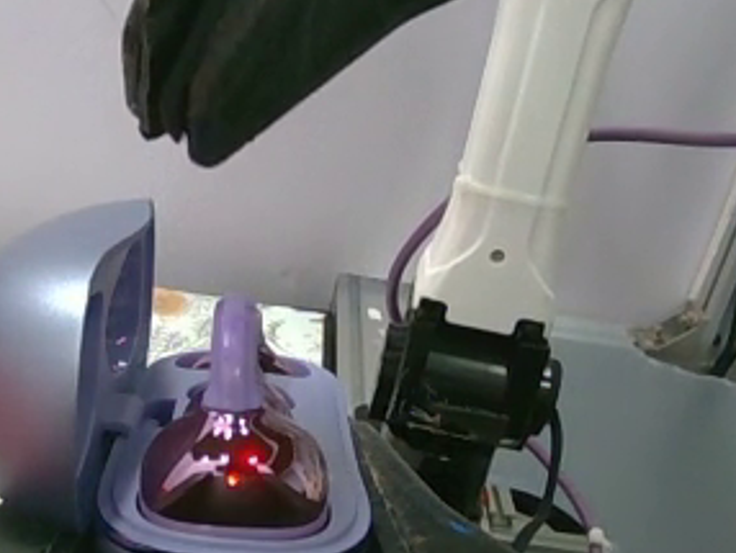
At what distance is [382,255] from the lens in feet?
2.681

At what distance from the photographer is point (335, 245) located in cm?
81.1

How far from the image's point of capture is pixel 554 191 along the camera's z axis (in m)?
0.463

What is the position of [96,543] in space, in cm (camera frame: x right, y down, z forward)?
(-2.6, 2.6, 9.5)

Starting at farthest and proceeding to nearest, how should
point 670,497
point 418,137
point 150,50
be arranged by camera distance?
1. point 418,137
2. point 670,497
3. point 150,50

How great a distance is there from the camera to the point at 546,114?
1.464 feet

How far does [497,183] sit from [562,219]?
3.8 centimetres

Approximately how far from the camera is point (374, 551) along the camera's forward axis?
0.100 metres

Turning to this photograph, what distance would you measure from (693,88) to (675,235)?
11.8 cm

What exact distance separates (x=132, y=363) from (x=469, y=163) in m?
0.363

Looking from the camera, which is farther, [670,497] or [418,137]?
[418,137]

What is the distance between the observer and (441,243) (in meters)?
0.475

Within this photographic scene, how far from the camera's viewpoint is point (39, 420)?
85 millimetres

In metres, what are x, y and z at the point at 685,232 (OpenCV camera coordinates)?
(0.245, -0.033, 0.823)

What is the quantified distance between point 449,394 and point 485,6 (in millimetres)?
353

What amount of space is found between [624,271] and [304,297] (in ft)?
0.839

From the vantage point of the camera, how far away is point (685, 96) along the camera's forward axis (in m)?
0.772

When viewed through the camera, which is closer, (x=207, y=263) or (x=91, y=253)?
(x=91, y=253)

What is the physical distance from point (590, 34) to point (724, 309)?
44.0 cm

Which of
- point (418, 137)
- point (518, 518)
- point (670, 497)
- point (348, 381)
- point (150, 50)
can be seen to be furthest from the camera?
point (418, 137)

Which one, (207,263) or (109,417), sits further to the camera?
(207,263)

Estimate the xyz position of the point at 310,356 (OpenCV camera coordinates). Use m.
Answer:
(-0.042, 0.057, 0.719)

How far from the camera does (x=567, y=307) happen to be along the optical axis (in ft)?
2.783
